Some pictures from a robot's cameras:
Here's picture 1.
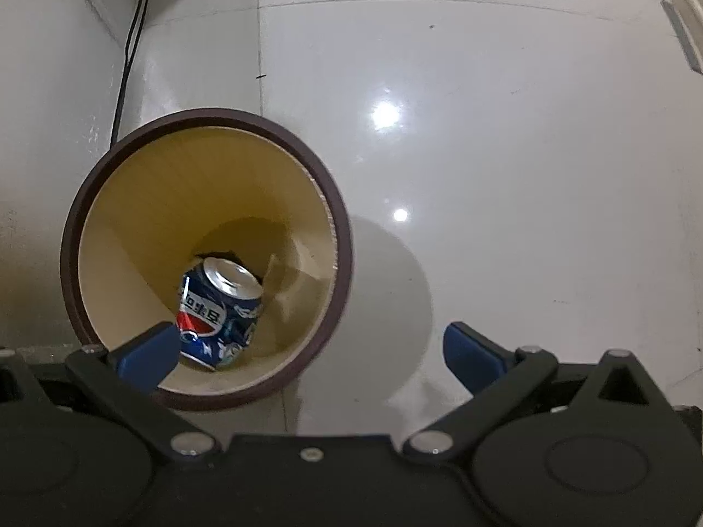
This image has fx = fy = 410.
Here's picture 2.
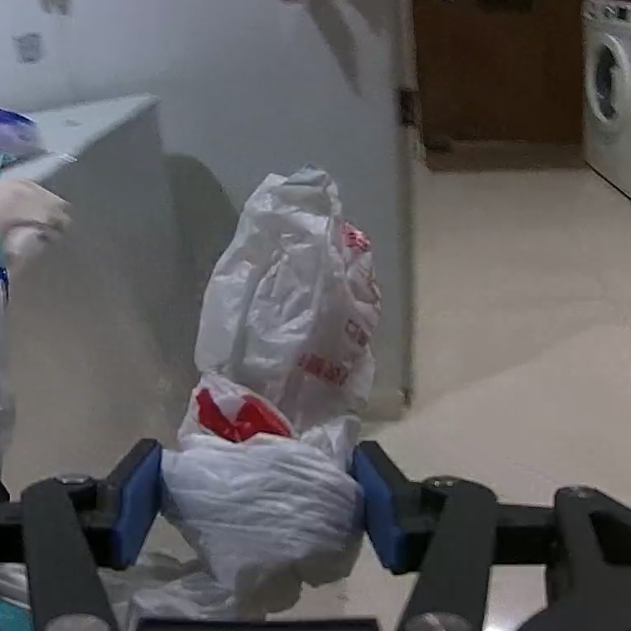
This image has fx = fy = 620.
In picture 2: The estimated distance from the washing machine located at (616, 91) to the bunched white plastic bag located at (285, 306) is 2667 millimeters.
